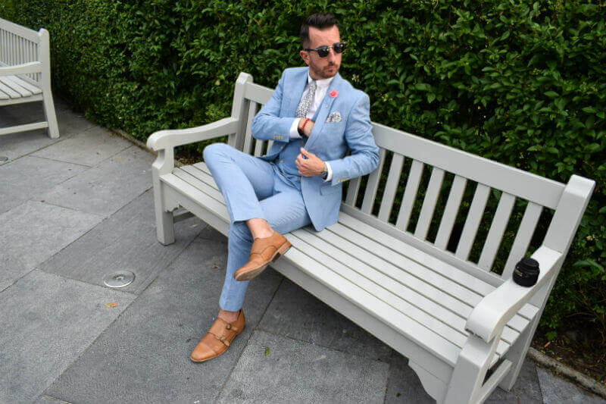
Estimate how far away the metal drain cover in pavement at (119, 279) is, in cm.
335.7
